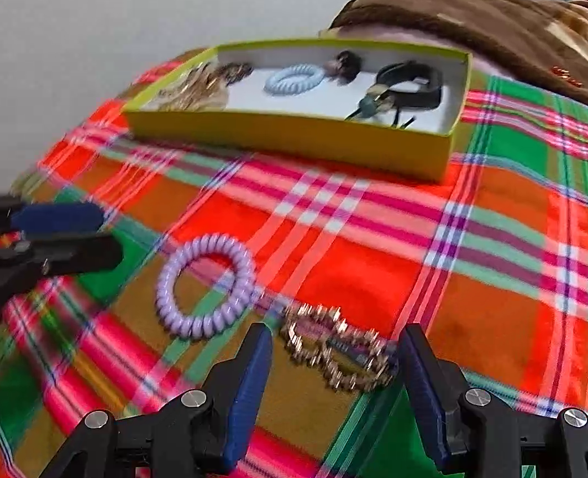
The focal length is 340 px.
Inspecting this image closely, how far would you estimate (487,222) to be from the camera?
15.1cm

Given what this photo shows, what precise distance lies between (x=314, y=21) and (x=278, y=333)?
122.0 centimetres

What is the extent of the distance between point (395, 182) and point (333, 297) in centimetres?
7.8

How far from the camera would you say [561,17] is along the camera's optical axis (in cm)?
43.7

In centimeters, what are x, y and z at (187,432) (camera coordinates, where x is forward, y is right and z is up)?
(6.6, -2.5, -4.3)

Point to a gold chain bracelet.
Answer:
[335,352]

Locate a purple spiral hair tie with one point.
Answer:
[204, 284]

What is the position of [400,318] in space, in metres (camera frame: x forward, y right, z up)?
(0.129, 0.042, -0.032)

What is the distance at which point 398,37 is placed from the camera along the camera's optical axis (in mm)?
406

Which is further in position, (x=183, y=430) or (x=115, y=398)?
(x=115, y=398)

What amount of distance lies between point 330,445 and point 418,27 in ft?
1.619

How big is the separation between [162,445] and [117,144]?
11.67 inches

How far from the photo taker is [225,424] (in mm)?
72

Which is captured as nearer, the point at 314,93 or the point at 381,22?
the point at 314,93

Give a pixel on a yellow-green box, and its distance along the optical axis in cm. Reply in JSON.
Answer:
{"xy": [290, 136], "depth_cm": 20.2}

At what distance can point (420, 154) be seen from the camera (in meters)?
0.168

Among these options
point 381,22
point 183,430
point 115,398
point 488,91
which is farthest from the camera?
point 381,22

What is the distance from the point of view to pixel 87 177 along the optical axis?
0.853ft

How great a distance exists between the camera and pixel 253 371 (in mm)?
95

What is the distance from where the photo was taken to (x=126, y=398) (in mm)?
128
